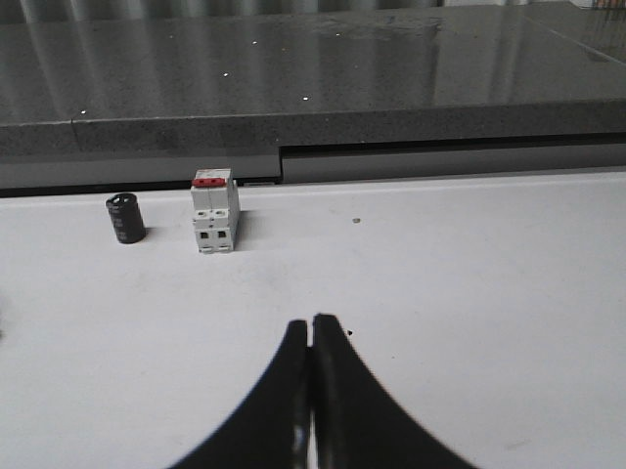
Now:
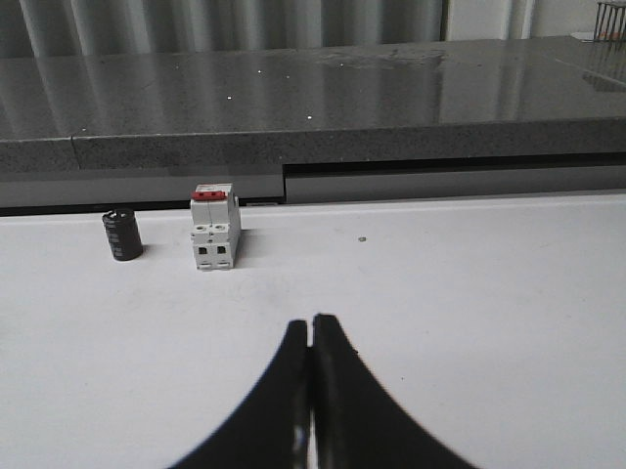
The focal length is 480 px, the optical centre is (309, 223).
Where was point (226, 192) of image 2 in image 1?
[225, 179]
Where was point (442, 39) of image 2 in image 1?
[439, 5]
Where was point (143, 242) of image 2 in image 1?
[145, 225]
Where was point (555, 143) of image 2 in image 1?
[545, 124]
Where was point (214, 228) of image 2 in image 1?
[215, 213]
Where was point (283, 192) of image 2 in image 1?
[279, 172]
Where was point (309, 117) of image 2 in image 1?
[305, 98]
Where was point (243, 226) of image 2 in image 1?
[241, 207]
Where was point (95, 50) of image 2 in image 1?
[86, 16]
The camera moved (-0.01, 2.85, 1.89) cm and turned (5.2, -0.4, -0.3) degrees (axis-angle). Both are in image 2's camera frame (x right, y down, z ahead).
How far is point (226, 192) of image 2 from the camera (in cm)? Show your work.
In image 1: (225, 179)
Lens distortion: small
Corrected for the turn = (225, 179) rotated by (-5.2, 0.4, 0.3) degrees = (229, 222)
Shift in y = 222 - 192 = 30 px
Pixels from centre = 222 - 223 = -1 px
Depth = (focal length * move down - pixels from centre * move ahead) / shift = (480 * 2.85 - (-1) * 1.89) / 30 = (1368 - (-1.89)) / 30 = 1369.89 / 30 = 45.7 cm
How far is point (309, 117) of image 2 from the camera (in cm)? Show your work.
In image 1: (305, 98)
Lens distortion: small
Corrected for the turn = (305, 98) rotated by (-5.2, 0.4, 0.3) degrees = (309, 144)
Shift in y = 144 - 117 = 27 px
Pixels from centre = 144 - 223 = -79 px
Depth = (focal length * move down - pixels from centre * move ahead) / shift = (480 * 2.85 - (-79) * 1.89) / 27 = (1368 - (-149.31)) / 27 = 1517.31 / 27 = 56.2 cm
